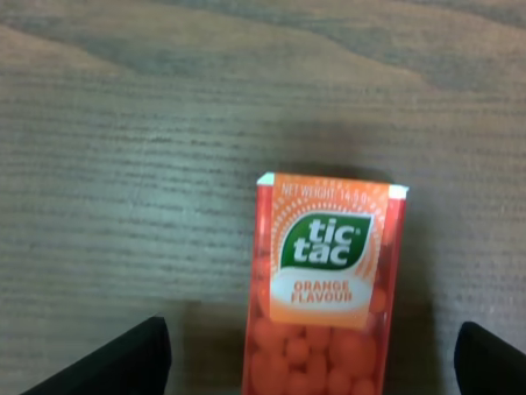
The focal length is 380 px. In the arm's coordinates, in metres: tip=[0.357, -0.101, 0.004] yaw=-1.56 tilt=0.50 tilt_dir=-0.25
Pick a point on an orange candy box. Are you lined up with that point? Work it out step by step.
Orange candy box: at (321, 293)
Going straight down, the gripper lands at: (305, 345)
Error right in the image ≈ 0.003 m
Error up in the image ≈ 0.015 m
Image right, in the arm's axes = (cos(yaw), sin(yaw)) = (cos(-1.56), sin(-1.56)) = (0.011, -1.000)
Image up, in the arm's axes = (-sin(yaw), cos(yaw)) = (1.000, 0.011)
Move = error right × image right + error up × image up = 0.003 × (0.011, -1.000) + 0.015 × (1.000, 0.011) = (0.015, -0.003) m
Target = tip + move = (0.357, -0.101) + (0.015, -0.003) = (0.372, -0.104) m
Length of the move = √(0.015² + (-0.003)²) = 0.015 m
Lined up (within 0.02 m)? 0.015 < 0.02, so yes
